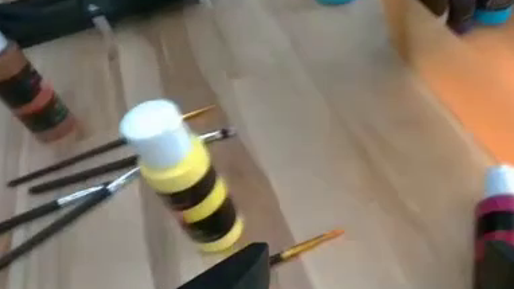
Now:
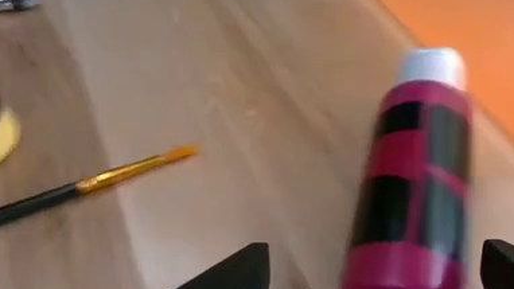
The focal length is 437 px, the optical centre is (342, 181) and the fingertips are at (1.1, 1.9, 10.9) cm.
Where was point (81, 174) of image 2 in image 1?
[280, 248]
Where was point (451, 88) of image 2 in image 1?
out of view
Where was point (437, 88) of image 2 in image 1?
out of view
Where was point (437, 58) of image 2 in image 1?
[512, 176]
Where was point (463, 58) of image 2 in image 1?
out of view
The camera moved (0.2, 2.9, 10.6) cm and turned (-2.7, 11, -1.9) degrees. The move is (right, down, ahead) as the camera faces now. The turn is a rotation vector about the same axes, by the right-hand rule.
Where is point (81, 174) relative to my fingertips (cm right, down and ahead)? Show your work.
In image 1: (280, 248)
Lens distortion: small
Corrected for the turn = (280, 248) rotated by (2.7, -11, 1.9) degrees = (190, 226)
Disparity in x = 190 - 81 = 109 px
Pixels from centre = 190 - 342 = -152 px
Depth = (focal length · move right - pixels from centre · move ahead) / disparity = (437 · 0.2 - (-152) · 10.6) / 109 = (87.4 - (-1611.2)) / 109 = 1698.6 / 109 = 15.6 cm
Right of the camera = (x - centre x) · depth / focal length = (81 - 342) · 15.6 / 437 = -9.3 cm
Down from the camera = (y - centre y) · depth / focal length = (174 - 181) · 15.6 / 437 = -0.2 cm
From the fingertips = (right, down, depth) - fingertips = (-9.3, -0.2, 15.6) - (1.1, 1.9, 10.9) = (-10.4, -2.1, 4.7) cm
Is that point where the fingertips would close? no
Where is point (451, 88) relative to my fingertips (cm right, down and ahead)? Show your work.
In image 1: out of view, so can't triangulate
Estimated depth ≈ 13.6 cm
Right of the camera = (x - centre x) · depth / focal length = (451 - 342) · 13.6 / 437 = 3.4 cm
Down from the camera = (y - centre y) · depth / focal length = (88 - 181) · 13.6 / 437 = -2.9 cm
From the fingertips = (right, down, depth) - fingertips = (3.4, -2.9, 13.6) - (1.1, 1.9, 10.9) = (2.3, -4.8, 2.7) cm
Is that point where the fingertips would close? no
